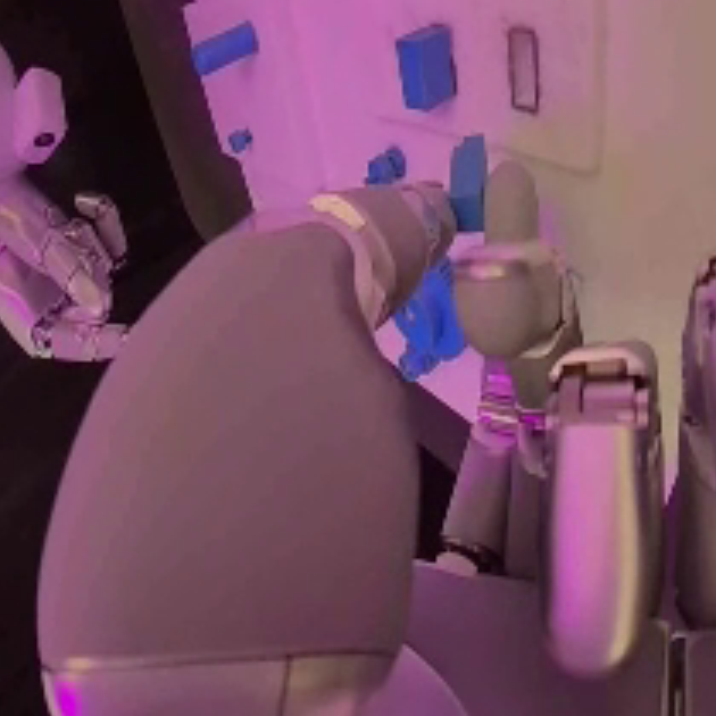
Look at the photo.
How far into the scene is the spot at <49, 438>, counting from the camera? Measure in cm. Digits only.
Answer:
91.7
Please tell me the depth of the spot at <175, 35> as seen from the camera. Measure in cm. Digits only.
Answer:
38.8
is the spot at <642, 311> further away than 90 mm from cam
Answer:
Yes
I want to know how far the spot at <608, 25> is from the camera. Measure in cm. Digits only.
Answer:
10.7
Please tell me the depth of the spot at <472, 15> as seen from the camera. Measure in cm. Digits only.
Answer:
13.6
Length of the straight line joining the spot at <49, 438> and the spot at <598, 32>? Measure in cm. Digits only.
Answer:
112.3
